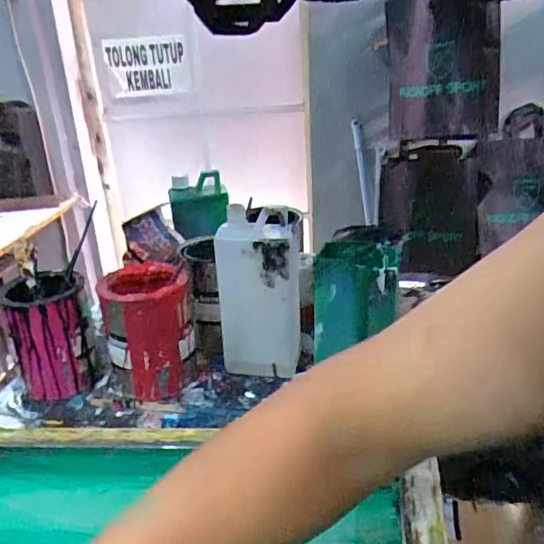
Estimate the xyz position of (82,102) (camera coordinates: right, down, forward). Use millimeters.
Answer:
(-739, -662, 2041)

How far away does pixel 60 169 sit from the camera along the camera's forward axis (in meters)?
2.022

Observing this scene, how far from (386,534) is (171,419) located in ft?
1.033

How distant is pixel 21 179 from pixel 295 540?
1969mm

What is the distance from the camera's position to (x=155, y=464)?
0.482m

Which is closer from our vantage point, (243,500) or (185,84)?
(243,500)

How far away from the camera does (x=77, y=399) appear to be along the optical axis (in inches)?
26.70

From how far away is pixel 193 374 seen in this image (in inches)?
26.01

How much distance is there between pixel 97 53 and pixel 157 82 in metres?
0.244

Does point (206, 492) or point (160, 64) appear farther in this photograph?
point (160, 64)

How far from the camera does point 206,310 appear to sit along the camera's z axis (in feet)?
2.316

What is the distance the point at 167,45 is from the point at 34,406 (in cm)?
168.7

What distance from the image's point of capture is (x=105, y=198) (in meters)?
2.230

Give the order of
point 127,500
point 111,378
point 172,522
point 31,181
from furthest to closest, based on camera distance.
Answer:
point 31,181 > point 111,378 > point 127,500 > point 172,522

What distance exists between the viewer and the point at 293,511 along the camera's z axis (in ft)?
1.035

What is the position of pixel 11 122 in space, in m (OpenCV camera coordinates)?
(-0.924, -0.532, 1.855)

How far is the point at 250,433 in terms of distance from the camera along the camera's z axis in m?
0.326

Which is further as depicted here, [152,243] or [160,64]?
[160,64]

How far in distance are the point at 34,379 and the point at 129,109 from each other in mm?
1661

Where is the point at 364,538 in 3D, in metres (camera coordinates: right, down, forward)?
(0.073, 0.210, 0.406)

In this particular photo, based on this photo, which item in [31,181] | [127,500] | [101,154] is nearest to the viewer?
[127,500]

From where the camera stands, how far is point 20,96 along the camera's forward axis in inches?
74.70

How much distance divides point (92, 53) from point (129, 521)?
6.408 ft
